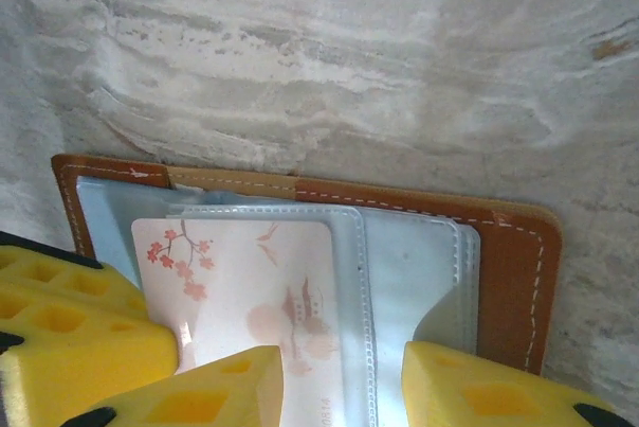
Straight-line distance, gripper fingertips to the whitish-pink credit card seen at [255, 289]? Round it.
3cm
